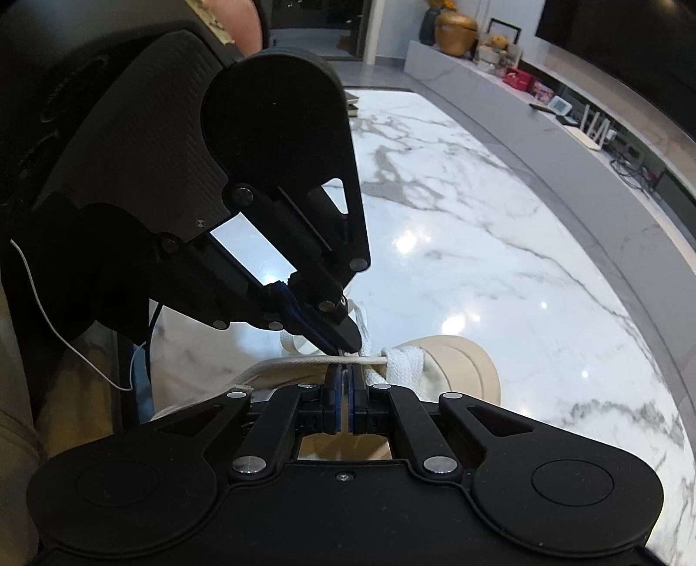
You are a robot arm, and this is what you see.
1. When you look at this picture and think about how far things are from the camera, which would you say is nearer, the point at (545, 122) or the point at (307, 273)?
The point at (307, 273).
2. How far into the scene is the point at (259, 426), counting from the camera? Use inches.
2.9 inches.
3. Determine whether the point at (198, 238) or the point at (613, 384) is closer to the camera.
The point at (198, 238).
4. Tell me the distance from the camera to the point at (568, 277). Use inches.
14.5 inches.
